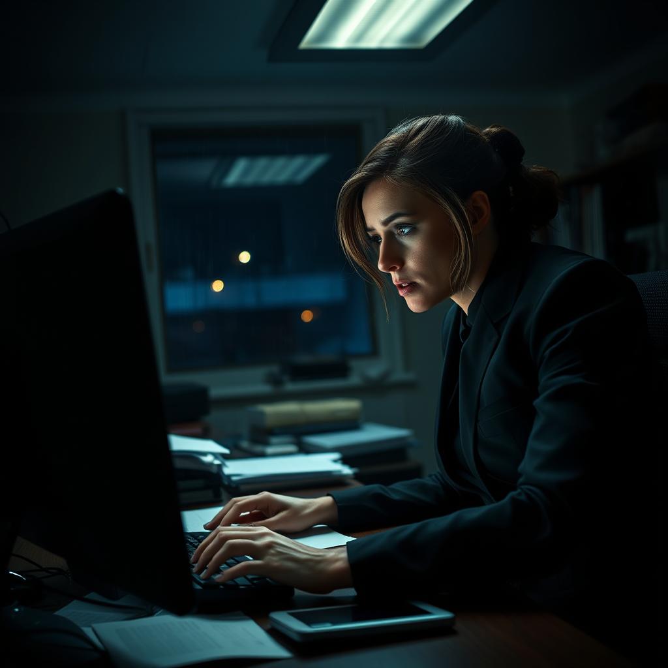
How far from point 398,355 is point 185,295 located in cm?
111

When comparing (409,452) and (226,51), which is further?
(409,452)

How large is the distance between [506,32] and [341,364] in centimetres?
159

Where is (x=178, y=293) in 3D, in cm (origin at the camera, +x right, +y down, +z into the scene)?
(-76, -20, 345)

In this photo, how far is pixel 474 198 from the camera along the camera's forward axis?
1.15m

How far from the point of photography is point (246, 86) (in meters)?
3.38

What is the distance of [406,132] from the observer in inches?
46.4

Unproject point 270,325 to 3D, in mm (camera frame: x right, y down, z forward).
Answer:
(-320, -41, 3553)

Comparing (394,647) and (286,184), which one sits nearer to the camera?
(394,647)

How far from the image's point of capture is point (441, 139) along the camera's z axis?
1.14 meters

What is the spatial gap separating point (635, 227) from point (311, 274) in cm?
158

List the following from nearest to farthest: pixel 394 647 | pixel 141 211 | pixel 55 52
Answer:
1. pixel 394 647
2. pixel 55 52
3. pixel 141 211

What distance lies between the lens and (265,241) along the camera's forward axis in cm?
355

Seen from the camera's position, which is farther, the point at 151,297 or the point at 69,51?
the point at 151,297

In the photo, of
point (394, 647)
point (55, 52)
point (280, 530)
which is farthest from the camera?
point (55, 52)

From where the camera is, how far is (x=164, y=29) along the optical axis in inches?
104

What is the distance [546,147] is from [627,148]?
74 centimetres

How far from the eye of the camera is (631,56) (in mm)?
3287

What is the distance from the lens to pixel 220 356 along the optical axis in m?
3.50

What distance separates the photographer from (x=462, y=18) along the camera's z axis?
2291 millimetres

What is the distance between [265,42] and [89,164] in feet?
3.38

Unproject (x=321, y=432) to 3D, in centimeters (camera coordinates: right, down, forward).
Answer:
(-4, 29, 211)

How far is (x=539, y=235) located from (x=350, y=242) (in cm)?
229
